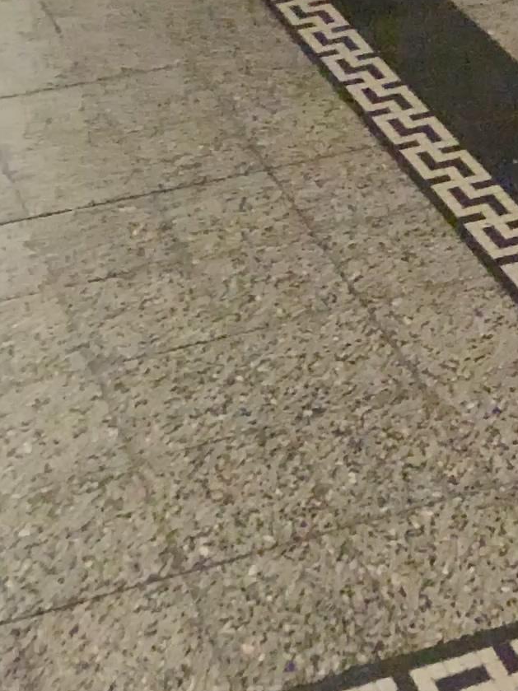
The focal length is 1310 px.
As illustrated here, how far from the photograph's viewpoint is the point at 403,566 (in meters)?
1.50

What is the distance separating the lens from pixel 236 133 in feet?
7.55

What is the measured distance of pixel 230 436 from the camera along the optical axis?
1682mm

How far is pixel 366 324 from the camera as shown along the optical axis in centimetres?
186

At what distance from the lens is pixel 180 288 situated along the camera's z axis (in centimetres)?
194

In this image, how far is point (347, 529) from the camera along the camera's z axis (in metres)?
1.55

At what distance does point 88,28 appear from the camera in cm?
264

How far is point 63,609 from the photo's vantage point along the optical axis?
1.46m
